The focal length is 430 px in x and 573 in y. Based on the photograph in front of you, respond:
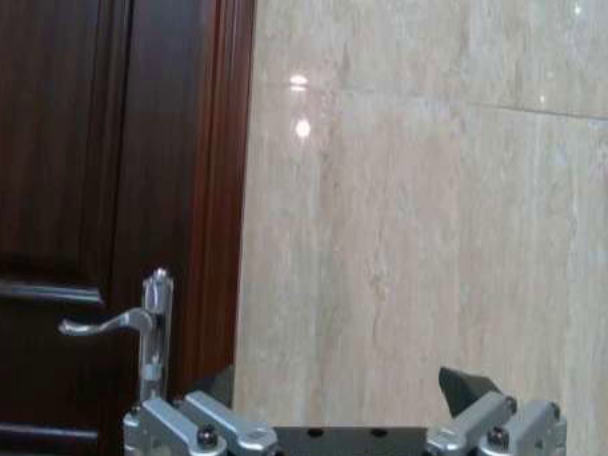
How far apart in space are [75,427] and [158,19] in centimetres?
42.3

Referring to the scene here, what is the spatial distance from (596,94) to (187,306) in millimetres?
502

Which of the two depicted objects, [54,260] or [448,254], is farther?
[54,260]

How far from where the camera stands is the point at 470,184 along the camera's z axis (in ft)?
1.592

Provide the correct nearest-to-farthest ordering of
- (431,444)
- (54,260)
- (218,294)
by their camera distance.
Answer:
1. (431,444)
2. (218,294)
3. (54,260)

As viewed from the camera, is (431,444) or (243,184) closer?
(431,444)

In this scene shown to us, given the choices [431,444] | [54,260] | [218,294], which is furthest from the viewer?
[54,260]

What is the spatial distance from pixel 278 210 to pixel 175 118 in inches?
7.99

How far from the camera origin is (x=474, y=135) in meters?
0.490

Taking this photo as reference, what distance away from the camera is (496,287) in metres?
0.477

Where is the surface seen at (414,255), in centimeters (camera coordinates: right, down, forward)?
(12.4, 2.3, 47.9)

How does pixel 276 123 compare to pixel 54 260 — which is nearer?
pixel 276 123

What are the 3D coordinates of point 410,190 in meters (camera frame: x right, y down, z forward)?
(0.121, -0.032, 0.485)

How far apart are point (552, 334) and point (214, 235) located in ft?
1.267

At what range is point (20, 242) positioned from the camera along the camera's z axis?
1.893 feet

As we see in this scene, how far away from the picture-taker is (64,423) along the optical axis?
0.560 meters

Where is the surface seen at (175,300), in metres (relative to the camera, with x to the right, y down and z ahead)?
(-0.169, 0.072, 0.567)

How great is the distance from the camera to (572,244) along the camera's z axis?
480 millimetres

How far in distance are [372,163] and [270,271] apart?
0.148m

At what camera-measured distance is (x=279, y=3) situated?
1.643 ft

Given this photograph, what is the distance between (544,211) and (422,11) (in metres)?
0.224

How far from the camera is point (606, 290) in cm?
47.7

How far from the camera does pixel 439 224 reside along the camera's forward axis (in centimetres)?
48.2
